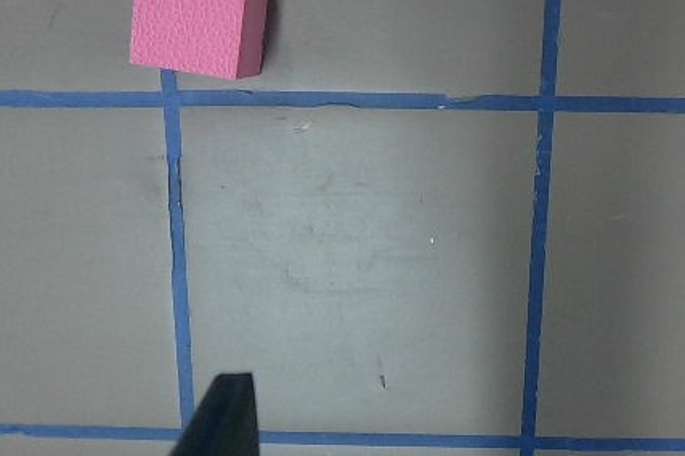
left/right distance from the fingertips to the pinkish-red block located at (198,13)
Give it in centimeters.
14.3 centimeters left
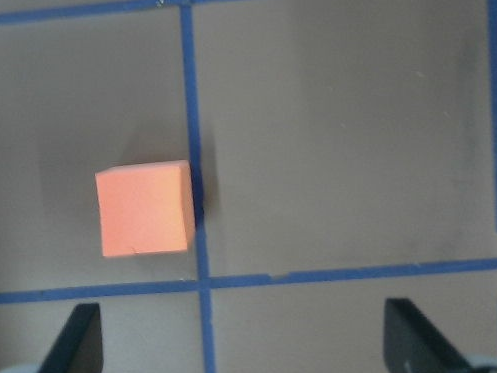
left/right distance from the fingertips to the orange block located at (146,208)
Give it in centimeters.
5.4 centimeters left
